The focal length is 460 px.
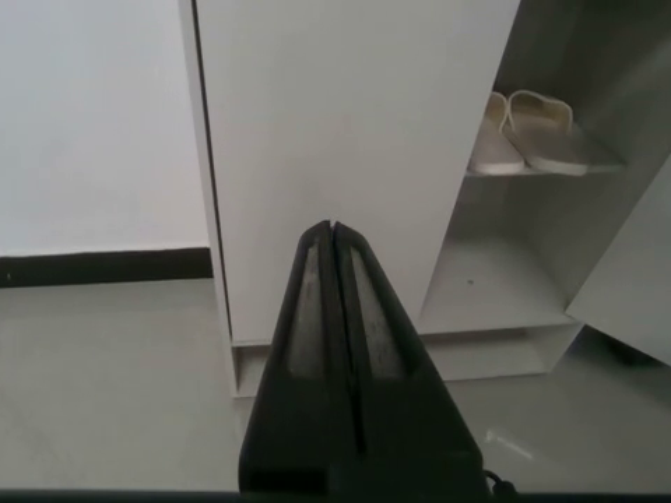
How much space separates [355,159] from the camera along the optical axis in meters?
0.41

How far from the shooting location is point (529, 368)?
75.6 centimetres

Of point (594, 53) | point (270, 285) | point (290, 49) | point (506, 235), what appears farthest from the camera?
point (506, 235)

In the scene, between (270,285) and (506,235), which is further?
(506,235)

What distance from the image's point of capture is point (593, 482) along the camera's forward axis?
2.139 ft

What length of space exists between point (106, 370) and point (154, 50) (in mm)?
477

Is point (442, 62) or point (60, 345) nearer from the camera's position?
point (442, 62)

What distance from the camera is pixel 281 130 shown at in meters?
0.38

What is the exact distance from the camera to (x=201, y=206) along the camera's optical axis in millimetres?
734

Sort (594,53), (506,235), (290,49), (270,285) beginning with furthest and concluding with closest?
(506,235)
(594,53)
(270,285)
(290,49)

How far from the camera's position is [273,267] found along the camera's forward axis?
0.48 meters

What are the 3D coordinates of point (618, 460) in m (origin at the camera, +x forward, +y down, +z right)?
(0.686, 0.303, 0.407)

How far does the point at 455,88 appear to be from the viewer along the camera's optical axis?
39.0 cm

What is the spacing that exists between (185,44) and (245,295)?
269 millimetres

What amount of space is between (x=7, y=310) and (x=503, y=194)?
887mm

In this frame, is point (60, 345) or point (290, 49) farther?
point (60, 345)

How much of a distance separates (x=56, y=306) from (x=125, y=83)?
1.361 ft

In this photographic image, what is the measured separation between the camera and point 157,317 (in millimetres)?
755

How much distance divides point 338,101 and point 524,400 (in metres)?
0.59

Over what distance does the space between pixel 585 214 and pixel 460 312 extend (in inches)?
8.29

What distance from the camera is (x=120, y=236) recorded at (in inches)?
29.22

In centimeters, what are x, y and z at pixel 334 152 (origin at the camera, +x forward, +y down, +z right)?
(40.3, -8.7, -0.2)

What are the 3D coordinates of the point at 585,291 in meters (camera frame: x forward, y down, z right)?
(0.633, 0.053, 0.330)
